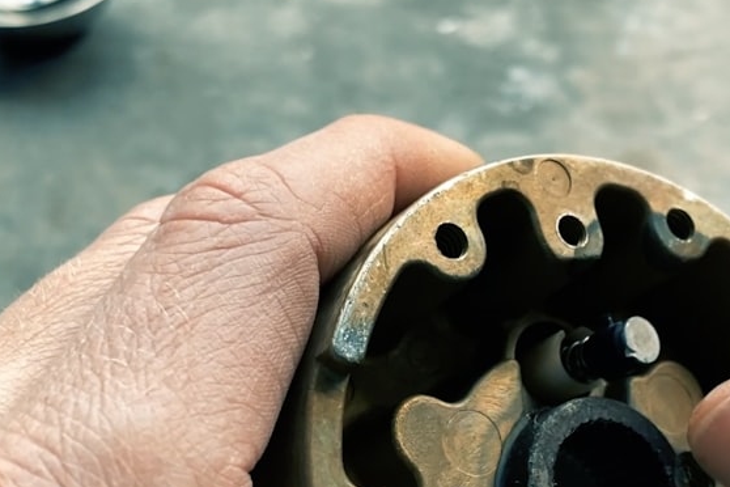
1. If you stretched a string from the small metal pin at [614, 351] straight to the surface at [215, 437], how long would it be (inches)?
A straight line from the small metal pin at [614, 351] to the surface at [215, 437] would be 2.2 inches long.
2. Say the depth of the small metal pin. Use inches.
The photo places the small metal pin at a depth of 8.4 inches.
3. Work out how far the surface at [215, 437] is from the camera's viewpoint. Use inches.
The surface at [215, 437] sits 7.7 inches from the camera.
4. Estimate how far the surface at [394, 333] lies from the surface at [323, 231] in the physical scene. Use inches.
In the real scene, the surface at [323, 231] and the surface at [394, 333] are separated by 0.9 inches, point to point.
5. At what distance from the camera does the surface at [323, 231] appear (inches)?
The estimated depth of the surface at [323, 231] from the camera is 8.6 inches.
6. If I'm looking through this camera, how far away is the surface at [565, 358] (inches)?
In camera coordinates, the surface at [565, 358] has a depth of 8.9 inches.
